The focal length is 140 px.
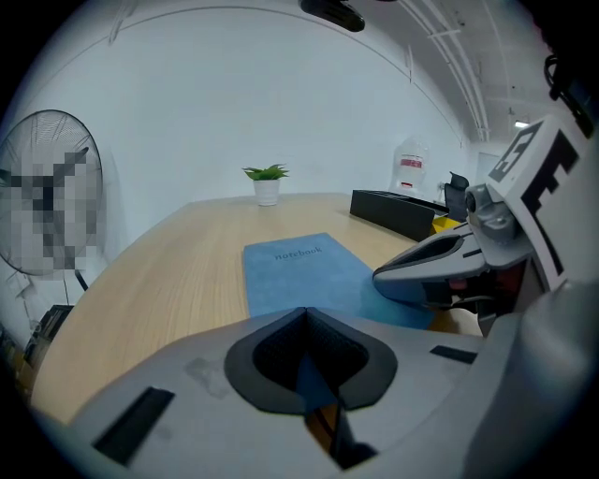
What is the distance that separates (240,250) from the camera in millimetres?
222

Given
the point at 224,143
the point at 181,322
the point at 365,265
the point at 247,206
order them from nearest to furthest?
the point at 181,322, the point at 365,265, the point at 247,206, the point at 224,143

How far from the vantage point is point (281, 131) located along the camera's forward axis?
685 millimetres

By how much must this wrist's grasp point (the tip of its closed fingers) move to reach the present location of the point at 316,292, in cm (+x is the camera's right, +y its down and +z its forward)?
(0.7, 0.1, 3.0)

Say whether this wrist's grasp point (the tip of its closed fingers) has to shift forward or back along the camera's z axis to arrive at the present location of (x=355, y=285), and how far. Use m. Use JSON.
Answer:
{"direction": "forward", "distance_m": 0.037}

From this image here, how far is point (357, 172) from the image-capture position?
99.7 centimetres

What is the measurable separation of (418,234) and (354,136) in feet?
3.13

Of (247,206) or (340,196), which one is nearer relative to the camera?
(247,206)

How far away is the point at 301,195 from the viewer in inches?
31.66

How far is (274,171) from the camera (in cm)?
48.6

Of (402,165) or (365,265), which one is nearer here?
(365,265)

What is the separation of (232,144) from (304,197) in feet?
1.59

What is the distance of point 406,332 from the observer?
5.8cm

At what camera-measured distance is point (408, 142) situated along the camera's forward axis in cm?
92.9

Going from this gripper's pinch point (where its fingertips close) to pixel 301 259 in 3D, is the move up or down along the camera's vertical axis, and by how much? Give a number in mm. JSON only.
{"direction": "up", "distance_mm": 27}

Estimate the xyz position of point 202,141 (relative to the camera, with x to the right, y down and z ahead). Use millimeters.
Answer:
(-511, -501, 549)

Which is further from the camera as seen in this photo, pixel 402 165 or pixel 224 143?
pixel 402 165

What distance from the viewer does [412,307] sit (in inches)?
4.82

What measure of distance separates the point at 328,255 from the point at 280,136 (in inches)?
31.85

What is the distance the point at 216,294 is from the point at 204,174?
76.5 cm

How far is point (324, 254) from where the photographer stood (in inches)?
7.55

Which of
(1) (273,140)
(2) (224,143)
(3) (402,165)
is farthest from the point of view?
(3) (402,165)

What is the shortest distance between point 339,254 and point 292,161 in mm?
778

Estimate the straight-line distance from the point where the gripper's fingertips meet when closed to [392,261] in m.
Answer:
0.09

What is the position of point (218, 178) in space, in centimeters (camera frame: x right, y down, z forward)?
(-45.4, -33.1, 66.5)

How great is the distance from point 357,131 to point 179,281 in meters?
1.23

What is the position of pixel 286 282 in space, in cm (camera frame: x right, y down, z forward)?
(-1.7, 4.7, 14.9)
